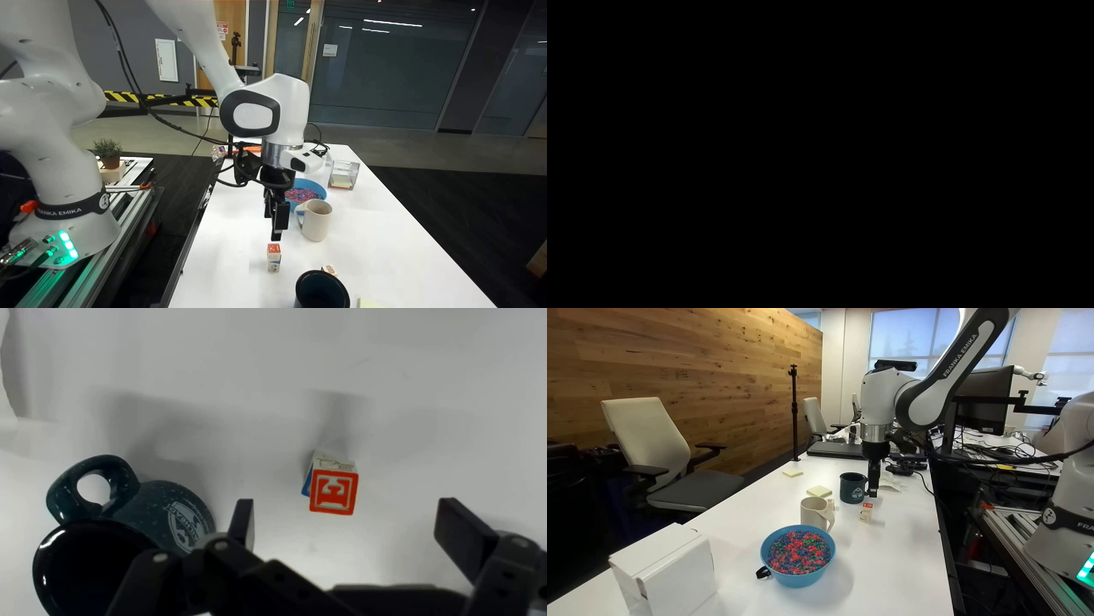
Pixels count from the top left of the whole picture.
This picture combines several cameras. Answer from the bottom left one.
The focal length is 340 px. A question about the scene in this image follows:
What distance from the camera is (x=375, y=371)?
0.836 ft

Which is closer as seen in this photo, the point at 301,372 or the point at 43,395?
the point at 301,372

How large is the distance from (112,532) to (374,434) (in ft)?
0.654

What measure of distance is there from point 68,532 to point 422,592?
0.215m

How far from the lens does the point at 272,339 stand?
0.259 meters

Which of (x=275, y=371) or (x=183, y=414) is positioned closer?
(x=275, y=371)

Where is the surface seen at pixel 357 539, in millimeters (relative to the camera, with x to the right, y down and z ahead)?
(73, 68, 295)

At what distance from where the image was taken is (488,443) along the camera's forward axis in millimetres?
258

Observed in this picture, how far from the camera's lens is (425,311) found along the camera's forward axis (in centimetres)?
23.9

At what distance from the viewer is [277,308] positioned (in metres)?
0.253

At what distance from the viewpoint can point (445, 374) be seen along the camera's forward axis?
0.816 feet

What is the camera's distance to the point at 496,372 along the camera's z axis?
0.244 meters

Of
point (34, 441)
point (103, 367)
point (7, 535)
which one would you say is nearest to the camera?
point (103, 367)

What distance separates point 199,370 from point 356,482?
0.498 feet

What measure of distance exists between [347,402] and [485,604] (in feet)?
0.668

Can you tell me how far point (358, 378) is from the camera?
10.16 inches

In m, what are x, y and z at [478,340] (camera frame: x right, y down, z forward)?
(0.146, -0.086, 0.240)
